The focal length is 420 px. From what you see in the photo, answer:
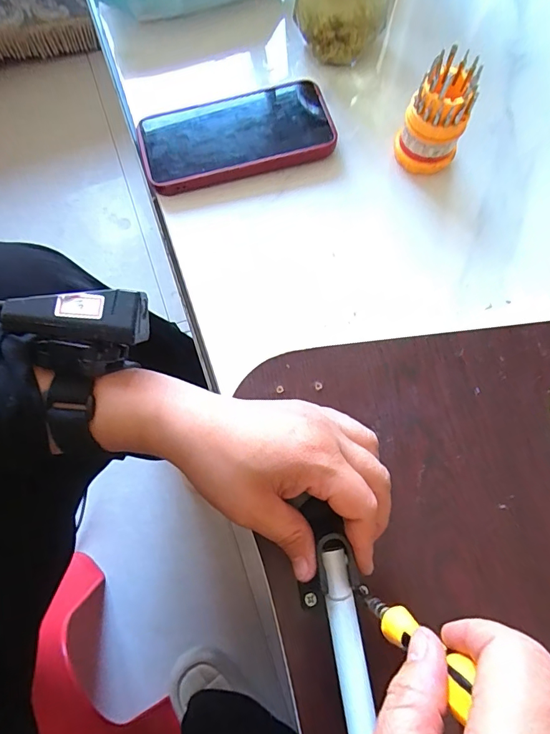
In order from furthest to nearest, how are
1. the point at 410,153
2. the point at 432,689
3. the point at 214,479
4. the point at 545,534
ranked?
the point at 410,153
the point at 545,534
the point at 214,479
the point at 432,689

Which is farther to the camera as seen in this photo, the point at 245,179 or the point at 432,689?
the point at 245,179

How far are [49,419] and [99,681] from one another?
0.63m

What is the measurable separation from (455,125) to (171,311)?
618 mm

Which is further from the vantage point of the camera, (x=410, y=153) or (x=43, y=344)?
(x=410, y=153)

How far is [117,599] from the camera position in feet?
2.26

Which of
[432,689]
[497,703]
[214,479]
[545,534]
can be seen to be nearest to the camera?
[497,703]

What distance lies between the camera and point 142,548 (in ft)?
2.29

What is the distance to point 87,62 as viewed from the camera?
41.73 inches

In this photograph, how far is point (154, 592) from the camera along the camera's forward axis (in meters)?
0.69

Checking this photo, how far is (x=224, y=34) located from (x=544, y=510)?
568mm

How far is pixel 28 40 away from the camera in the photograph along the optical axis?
0.97m

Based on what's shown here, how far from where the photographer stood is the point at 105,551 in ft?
2.29

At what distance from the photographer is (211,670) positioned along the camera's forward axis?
2.027ft

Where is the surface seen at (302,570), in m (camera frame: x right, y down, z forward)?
(0.015, 0.113, 0.237)

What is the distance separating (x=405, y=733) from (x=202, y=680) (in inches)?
23.01

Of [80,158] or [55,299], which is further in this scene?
[80,158]

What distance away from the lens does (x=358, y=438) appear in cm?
25.3

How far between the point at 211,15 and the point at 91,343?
1.373 feet

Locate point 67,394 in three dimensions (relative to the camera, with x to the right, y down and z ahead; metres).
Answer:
(-0.112, 0.015, 0.230)

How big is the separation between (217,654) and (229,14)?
0.82 m

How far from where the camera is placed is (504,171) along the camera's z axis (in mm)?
375

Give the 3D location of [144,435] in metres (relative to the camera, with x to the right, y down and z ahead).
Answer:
(-0.070, 0.037, 0.229)
